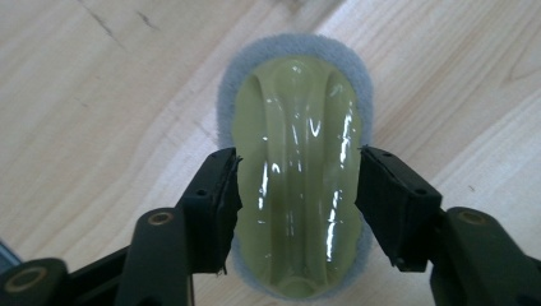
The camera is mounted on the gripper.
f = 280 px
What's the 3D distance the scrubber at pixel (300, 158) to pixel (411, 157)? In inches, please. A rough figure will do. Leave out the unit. 3
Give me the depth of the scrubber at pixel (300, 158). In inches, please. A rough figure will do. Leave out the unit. 4
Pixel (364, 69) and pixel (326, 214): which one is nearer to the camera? pixel (326, 214)
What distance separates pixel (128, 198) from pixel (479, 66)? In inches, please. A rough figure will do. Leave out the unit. 8
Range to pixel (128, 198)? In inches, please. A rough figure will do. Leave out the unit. 7
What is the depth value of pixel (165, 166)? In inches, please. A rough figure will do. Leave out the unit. 7
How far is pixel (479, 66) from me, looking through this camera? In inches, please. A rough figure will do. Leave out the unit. 6
